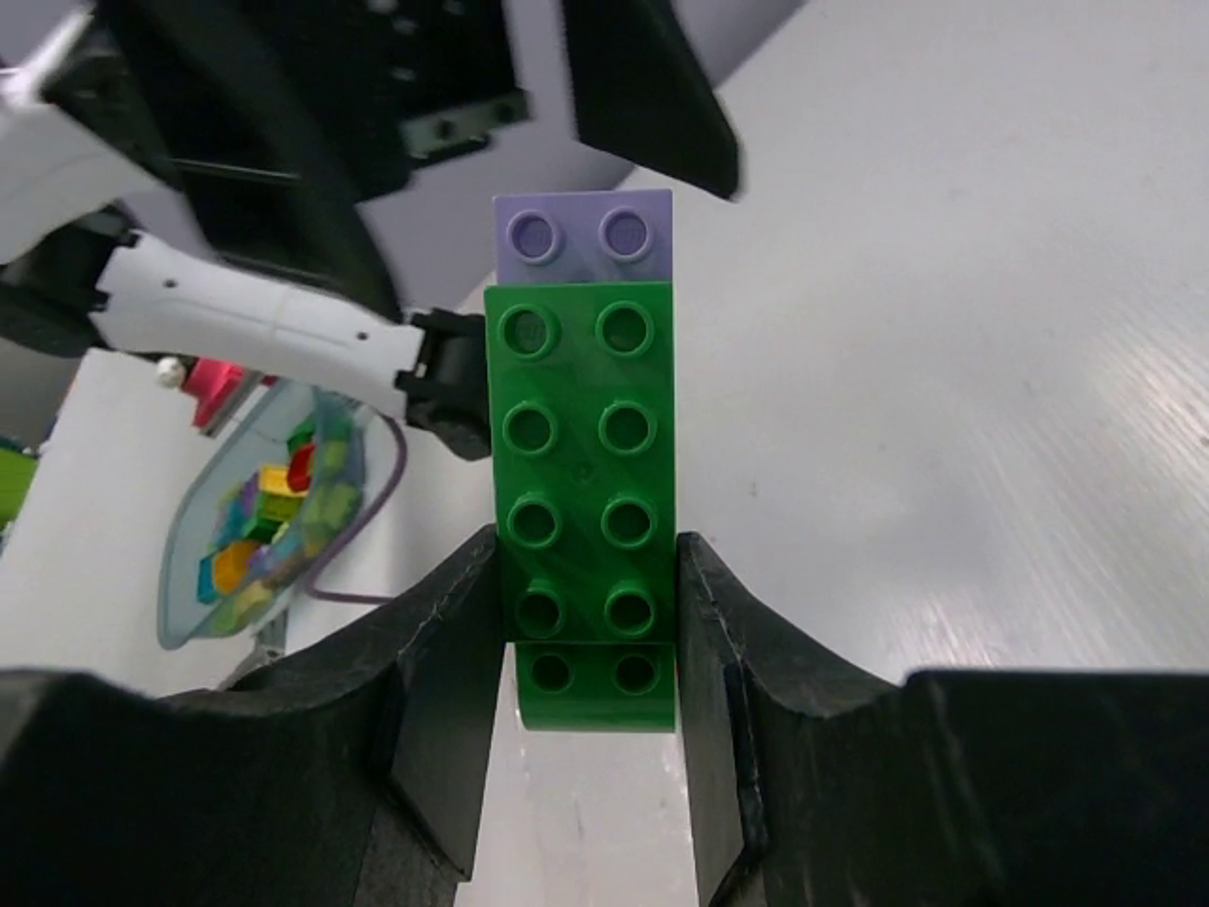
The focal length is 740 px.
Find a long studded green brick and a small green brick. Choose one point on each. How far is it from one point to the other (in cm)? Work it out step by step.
Long studded green brick: pixel (580, 359), depth ≈ 12.2 cm
Small green brick: pixel (577, 688), depth ≈ 13.7 cm
Difference across the image ≈ 5.9 cm
Depth difference = 13.7 - 12.2 = 1.5 cm
Straight-line distance = √(difference across the image² + depth difference²) = √(5.9² + 1.5²) = 6.1 cm
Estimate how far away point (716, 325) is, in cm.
53.4
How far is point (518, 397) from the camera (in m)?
0.123
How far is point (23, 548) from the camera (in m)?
1.834
